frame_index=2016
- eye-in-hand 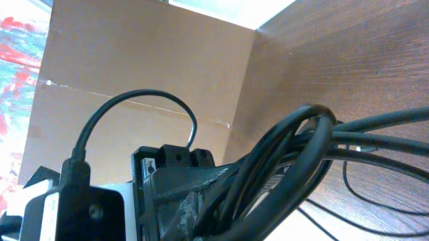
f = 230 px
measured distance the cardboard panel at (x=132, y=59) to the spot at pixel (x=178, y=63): 173 mm
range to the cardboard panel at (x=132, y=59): 868 mm
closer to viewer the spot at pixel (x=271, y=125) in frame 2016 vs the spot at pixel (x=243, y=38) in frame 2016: the spot at pixel (x=271, y=125) in frame 2016
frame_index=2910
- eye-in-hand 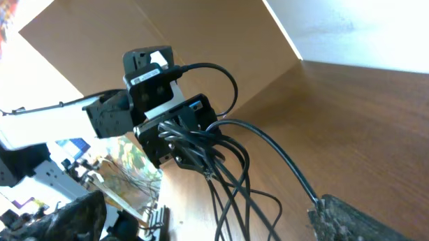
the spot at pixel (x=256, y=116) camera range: 846 mm
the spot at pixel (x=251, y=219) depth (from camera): 486 mm
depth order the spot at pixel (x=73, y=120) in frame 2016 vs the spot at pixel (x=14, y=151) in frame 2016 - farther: the spot at pixel (x=14, y=151) in frame 2016
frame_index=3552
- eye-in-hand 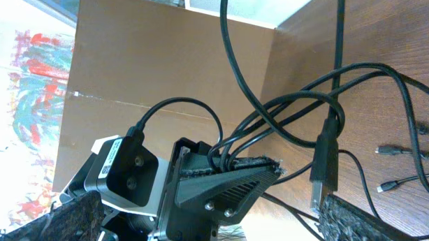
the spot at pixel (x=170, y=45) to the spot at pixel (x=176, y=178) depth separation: 702 mm
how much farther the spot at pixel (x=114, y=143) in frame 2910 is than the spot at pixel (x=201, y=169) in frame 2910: 2157 mm
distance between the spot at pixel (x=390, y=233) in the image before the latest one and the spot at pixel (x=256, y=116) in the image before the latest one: 792 mm
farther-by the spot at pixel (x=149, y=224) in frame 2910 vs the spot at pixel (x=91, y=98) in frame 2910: 328 mm
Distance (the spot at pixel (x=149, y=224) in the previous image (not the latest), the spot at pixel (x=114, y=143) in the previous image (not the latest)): 1886 mm
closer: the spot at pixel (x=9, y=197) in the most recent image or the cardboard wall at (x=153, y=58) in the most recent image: the cardboard wall at (x=153, y=58) in the most recent image
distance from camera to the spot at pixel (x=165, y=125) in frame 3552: 927 mm
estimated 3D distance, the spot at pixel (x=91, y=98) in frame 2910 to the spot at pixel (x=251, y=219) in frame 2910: 394 mm
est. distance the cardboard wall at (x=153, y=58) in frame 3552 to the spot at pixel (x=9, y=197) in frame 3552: 2663 mm
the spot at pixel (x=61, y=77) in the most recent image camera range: 2342 mm
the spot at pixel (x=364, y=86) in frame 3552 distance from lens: 383 mm
